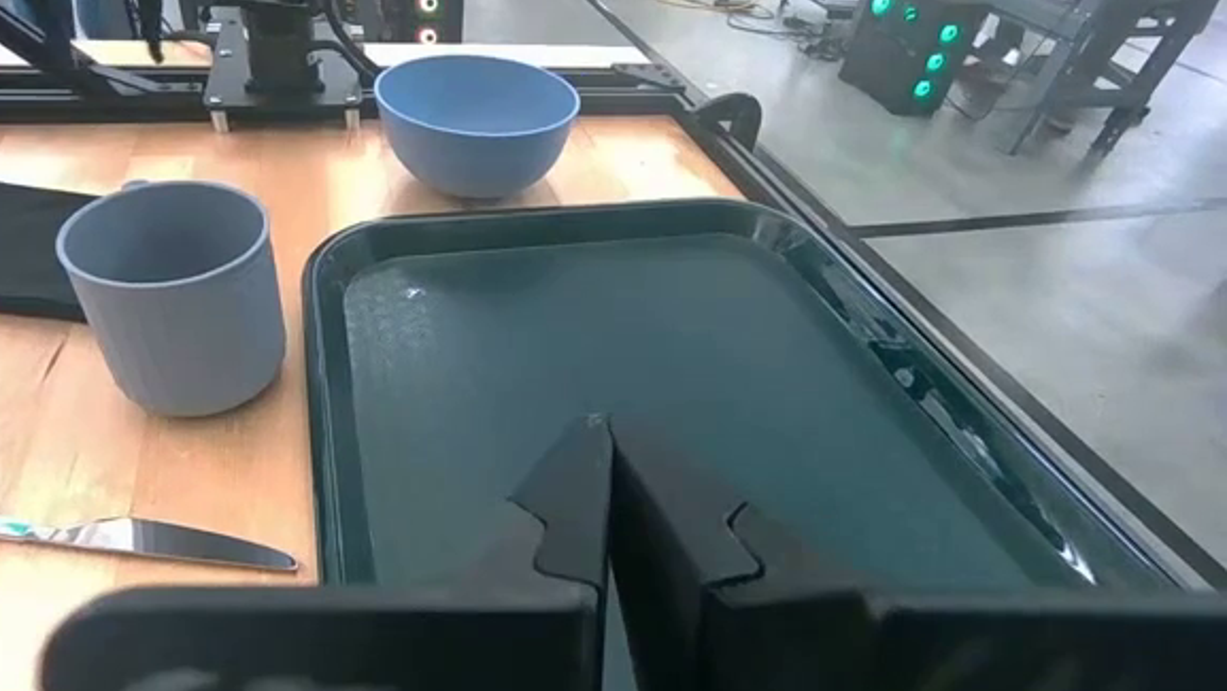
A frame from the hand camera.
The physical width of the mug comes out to 8.2 centimeters.
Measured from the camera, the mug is 28.1 centimeters away.
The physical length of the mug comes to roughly 11.6 centimeters.
